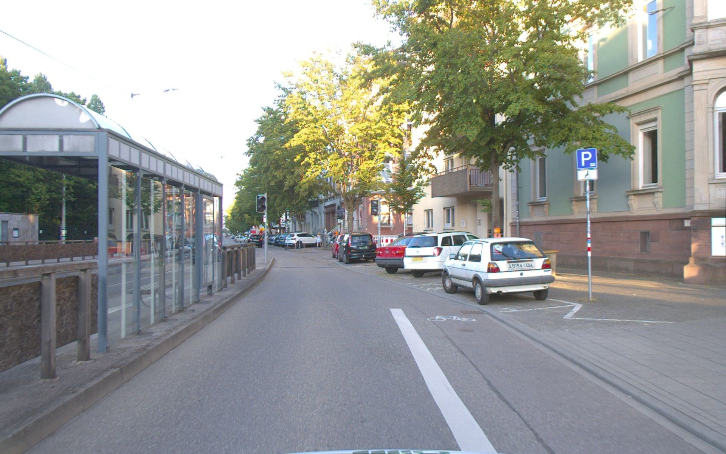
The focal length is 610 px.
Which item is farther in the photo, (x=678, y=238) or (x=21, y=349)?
(x=678, y=238)

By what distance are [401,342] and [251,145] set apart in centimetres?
5810

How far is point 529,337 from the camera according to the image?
9.40 m

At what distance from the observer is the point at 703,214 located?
15.9 meters

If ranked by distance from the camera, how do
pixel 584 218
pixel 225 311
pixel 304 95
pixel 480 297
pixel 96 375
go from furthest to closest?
pixel 304 95 > pixel 584 218 > pixel 480 297 > pixel 225 311 > pixel 96 375

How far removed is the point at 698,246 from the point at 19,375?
15.6 m

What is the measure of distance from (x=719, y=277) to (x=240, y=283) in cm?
1290

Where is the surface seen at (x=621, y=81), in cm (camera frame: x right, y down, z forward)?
(855, -458, 2064)

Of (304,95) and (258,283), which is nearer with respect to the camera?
(258,283)

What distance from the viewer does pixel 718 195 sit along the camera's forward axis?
15867 mm

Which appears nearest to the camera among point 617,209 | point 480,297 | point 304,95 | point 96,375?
point 96,375

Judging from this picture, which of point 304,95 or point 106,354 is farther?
point 304,95

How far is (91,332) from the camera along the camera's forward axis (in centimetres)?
673

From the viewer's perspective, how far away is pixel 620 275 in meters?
18.8

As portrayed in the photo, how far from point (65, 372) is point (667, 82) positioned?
1803 cm

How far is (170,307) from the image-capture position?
11.8 meters

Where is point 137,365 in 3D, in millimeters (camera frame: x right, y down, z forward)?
(-2577, 1506, 6791)

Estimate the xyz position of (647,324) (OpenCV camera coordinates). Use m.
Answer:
(4.65, 1.61, 10.21)

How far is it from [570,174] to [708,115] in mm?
7754

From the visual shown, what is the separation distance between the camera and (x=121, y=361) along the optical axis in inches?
263

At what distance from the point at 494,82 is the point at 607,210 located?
23.1 feet

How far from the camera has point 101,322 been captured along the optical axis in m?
7.24

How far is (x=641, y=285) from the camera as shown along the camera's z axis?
1592 centimetres
